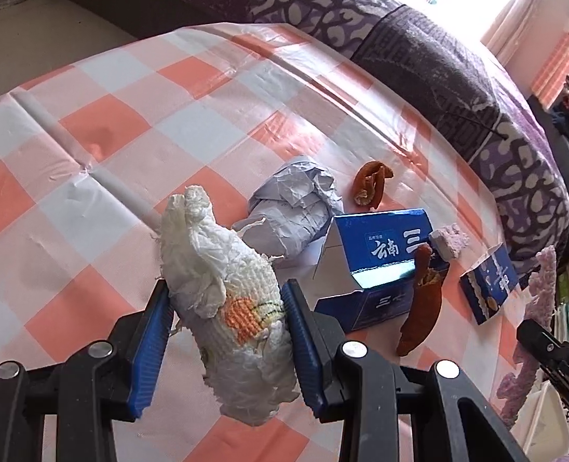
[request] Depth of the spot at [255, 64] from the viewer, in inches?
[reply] 12.6
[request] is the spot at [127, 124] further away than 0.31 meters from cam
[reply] No.
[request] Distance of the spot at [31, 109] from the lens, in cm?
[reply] 18.2
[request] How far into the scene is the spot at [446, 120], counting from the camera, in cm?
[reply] 45.6
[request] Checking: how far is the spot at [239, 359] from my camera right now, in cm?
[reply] 9.3
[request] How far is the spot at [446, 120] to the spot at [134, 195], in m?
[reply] 0.479
